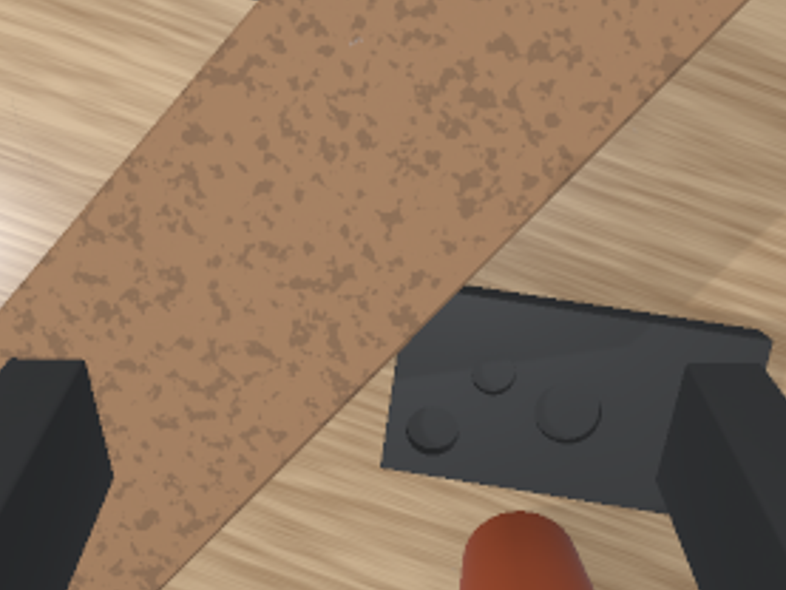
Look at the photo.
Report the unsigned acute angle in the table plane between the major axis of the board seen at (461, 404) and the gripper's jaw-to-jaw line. Approximately 7°
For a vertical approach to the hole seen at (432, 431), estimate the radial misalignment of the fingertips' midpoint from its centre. Approximately 8.5 cm
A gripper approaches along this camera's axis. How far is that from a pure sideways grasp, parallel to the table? Approximately 75°
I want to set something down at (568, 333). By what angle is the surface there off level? Approximately 0°
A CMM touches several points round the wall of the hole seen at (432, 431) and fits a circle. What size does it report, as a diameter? Approximately 2.0 cm
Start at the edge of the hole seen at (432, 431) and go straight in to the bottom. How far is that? Approximately 0.6 cm
